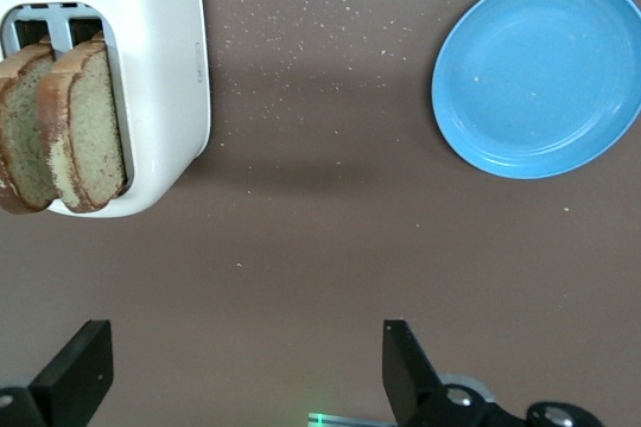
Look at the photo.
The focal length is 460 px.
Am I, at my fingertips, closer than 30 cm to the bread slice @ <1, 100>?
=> yep
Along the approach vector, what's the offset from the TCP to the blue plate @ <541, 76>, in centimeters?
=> approximately 29.6 cm
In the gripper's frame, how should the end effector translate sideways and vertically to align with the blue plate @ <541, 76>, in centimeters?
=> right 26.9 cm and up 11.4 cm
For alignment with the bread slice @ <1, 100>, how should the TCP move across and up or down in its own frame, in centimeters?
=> left 16.0 cm and up 8.6 cm
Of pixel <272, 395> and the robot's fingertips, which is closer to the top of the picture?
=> the robot's fingertips
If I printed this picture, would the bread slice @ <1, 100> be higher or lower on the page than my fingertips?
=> higher
